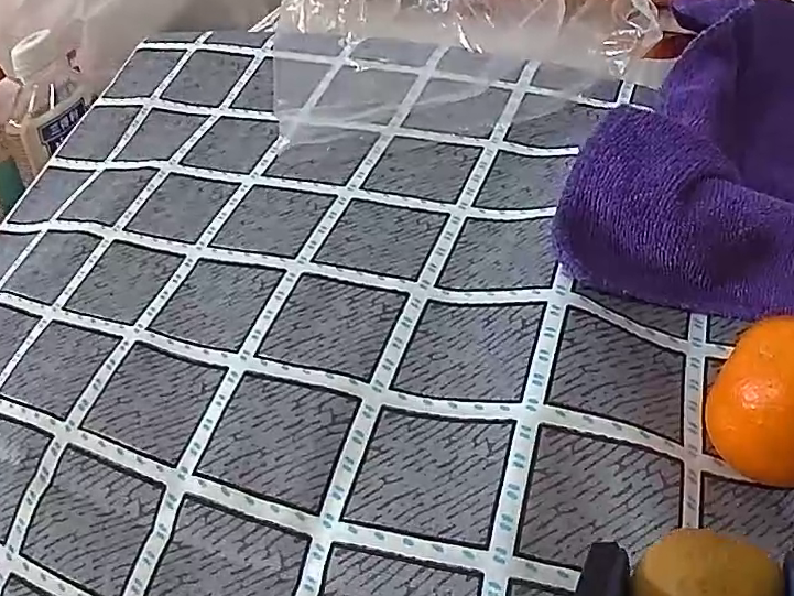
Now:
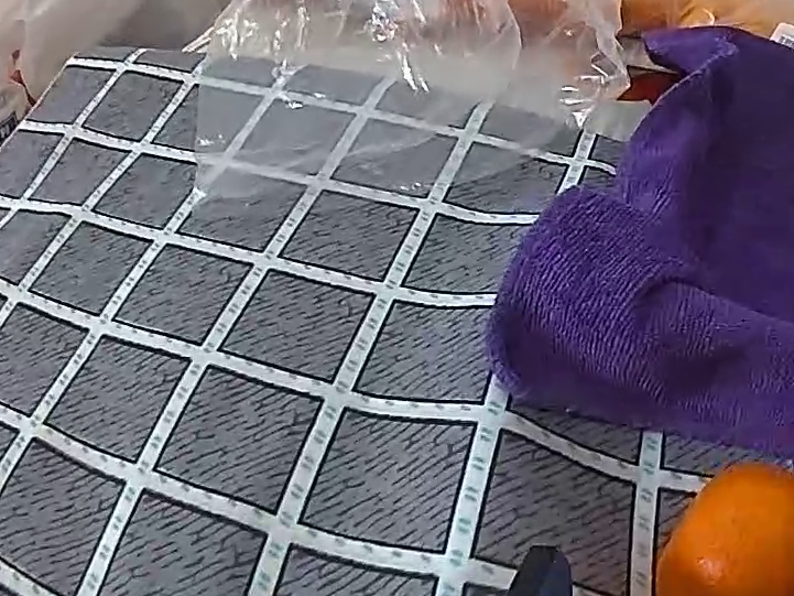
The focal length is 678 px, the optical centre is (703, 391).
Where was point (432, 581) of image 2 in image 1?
[510, 424]
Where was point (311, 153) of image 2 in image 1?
[380, 107]
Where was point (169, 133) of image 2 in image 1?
[245, 99]
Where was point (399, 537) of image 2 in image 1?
[480, 394]
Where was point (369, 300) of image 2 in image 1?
[444, 218]
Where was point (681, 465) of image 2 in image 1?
[724, 339]
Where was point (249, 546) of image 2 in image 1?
[344, 409]
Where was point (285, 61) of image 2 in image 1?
[349, 33]
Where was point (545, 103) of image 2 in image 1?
[588, 59]
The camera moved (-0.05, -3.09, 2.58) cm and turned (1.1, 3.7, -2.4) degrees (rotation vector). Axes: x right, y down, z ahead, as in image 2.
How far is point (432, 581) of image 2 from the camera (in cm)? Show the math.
In image 1: (510, 424)
Lens distortion: too large to triangulate
Estimated depth: about 13.1 cm
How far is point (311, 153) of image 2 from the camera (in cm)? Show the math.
In image 1: (380, 107)
Lens distortion: too large to triangulate
Estimated depth: about 19.8 cm
